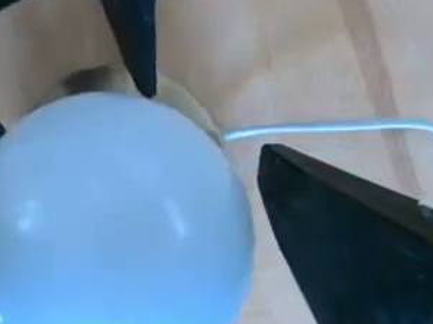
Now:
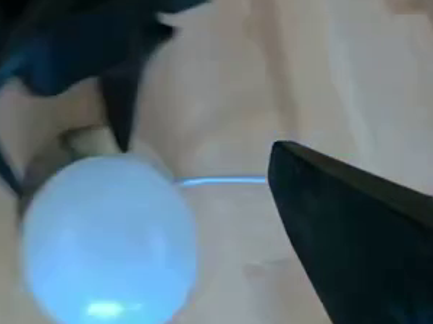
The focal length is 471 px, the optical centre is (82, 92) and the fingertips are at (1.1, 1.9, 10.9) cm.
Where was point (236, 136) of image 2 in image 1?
[295, 70]
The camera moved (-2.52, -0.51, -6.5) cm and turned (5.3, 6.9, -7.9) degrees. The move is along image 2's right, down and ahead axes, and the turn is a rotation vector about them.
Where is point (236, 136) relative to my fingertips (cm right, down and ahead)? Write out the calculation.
In image 1: (295, 70)
Lens distortion: small
Without the rotation = (295, 70) rotated by (-5.3, -6.9, 7.9) degrees = (229, 138)
Parallax in x = 229 - 236 = -7 px, too small to triangulate
Depth ~ 29.9 cm
Right of the camera = (x - centre x) * depth / focal length = (236 - 82) * 29.9 / 471 = 9.8 cm
Down from the camera = (y - centre y) * depth / focal length = (136 - 92) * 29.9 / 471 = 2.8 cm
From the fingertips = (right, down, depth) - fingertips = (9.8, 2.8, 29.9) - (1.1, 1.9, 10.9) = (8.7, 0.9, 19.0) cm
Between the fingers? no
